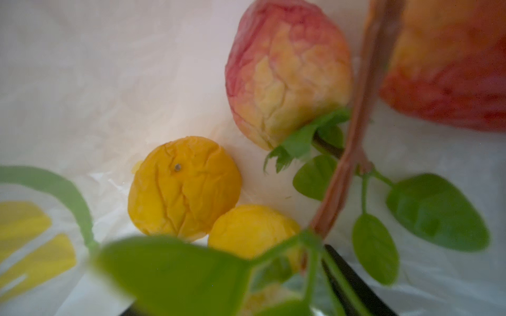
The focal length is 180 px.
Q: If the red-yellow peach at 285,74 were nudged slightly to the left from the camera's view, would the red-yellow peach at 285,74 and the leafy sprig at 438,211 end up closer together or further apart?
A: further apart
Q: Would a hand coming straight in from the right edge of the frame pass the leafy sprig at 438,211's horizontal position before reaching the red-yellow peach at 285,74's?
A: yes
